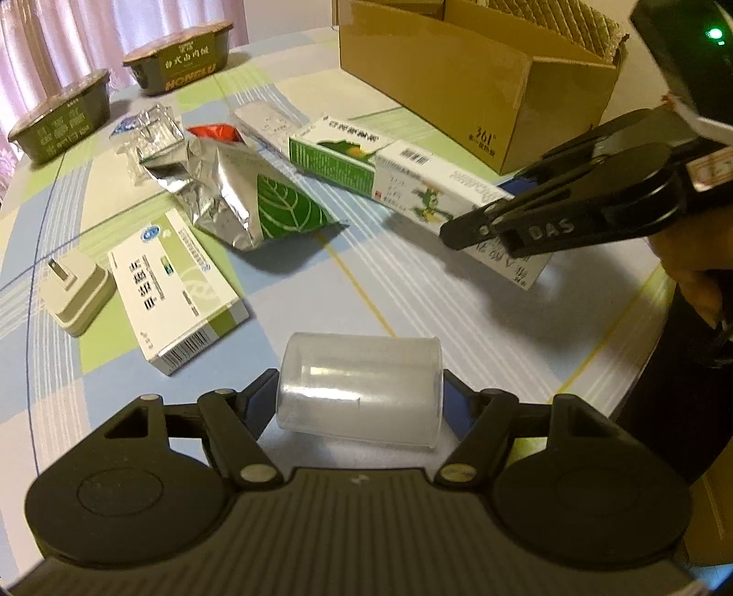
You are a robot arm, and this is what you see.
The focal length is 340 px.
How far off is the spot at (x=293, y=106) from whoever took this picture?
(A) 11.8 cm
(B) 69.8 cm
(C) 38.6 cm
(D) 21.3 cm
C
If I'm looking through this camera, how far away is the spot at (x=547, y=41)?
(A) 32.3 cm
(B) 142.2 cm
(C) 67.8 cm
A
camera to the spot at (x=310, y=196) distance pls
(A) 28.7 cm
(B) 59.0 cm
A
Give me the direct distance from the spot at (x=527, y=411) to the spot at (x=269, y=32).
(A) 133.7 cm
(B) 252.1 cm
A
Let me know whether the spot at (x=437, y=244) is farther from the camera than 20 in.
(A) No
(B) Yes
A
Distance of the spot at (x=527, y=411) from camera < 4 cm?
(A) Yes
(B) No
B
